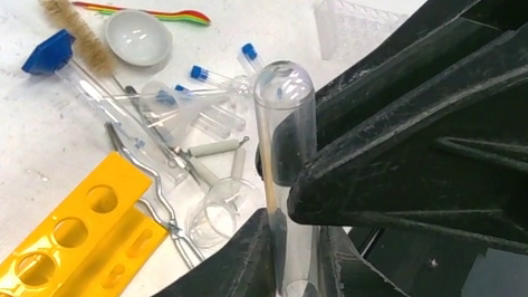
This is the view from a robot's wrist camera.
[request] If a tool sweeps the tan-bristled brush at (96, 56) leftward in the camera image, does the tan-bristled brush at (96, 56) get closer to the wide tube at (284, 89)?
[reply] no
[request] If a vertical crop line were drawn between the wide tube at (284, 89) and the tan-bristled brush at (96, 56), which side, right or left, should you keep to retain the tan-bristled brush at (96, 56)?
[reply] left
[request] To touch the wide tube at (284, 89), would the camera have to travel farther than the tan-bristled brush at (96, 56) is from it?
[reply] no
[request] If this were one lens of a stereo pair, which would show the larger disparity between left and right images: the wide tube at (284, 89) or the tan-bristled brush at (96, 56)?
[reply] the wide tube
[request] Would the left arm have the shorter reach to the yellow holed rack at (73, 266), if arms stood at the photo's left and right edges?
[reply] yes
